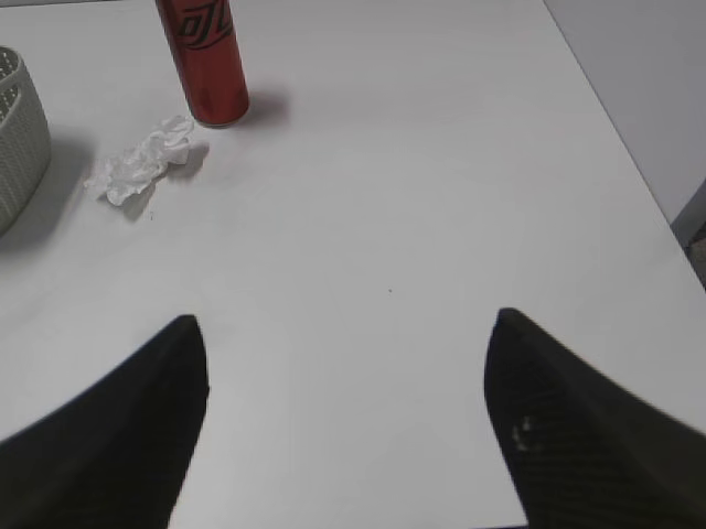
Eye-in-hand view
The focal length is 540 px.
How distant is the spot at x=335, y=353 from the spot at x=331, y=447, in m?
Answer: Roughly 0.059 metres.
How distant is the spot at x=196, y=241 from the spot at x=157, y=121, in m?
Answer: Roughly 0.148 metres.
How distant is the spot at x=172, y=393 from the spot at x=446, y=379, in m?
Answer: Roughly 0.259 metres.
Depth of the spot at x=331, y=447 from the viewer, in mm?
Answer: I'd say 313 millimetres.
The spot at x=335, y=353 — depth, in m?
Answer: About 0.348 metres from the camera.
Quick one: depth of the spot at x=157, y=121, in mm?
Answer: I'd estimate 486 millimetres.
